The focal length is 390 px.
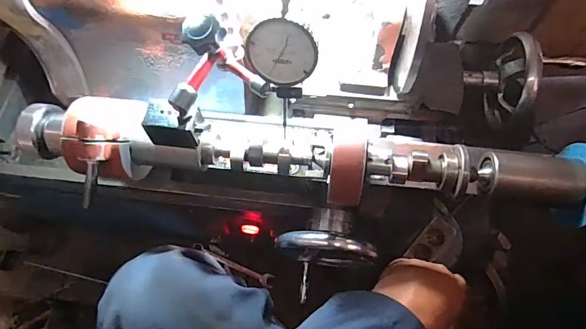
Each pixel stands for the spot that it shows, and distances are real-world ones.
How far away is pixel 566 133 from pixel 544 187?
947mm

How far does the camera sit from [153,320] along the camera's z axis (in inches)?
14.33

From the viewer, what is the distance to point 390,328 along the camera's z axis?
1.133ft

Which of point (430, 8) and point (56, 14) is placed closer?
point (430, 8)

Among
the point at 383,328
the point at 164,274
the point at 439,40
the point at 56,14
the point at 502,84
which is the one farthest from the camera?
the point at 439,40

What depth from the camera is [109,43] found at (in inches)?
20.15

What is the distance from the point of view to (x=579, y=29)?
3.570 ft

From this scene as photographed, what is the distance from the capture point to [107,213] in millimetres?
1004

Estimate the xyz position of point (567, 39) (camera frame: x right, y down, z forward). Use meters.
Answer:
(0.794, -0.362, 1.123)

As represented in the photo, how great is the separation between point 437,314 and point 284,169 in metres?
0.20

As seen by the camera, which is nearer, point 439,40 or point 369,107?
point 369,107

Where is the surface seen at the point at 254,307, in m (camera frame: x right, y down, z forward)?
(-0.041, 0.152, 0.412)

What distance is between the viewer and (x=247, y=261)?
91.4 centimetres

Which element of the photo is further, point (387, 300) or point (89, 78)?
point (89, 78)

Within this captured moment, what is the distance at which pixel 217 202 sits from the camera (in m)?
0.59

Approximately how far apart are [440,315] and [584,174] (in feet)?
0.60

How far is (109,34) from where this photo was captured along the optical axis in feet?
1.63

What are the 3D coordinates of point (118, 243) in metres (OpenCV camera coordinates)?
(-0.469, 0.212, 1.042)

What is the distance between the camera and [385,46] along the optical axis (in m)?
0.46

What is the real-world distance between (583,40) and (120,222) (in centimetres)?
138.6

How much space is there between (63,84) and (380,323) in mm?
554

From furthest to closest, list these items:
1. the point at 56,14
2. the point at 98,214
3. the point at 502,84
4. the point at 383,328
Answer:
the point at 98,214
the point at 502,84
the point at 56,14
the point at 383,328

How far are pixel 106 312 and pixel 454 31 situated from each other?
792 mm
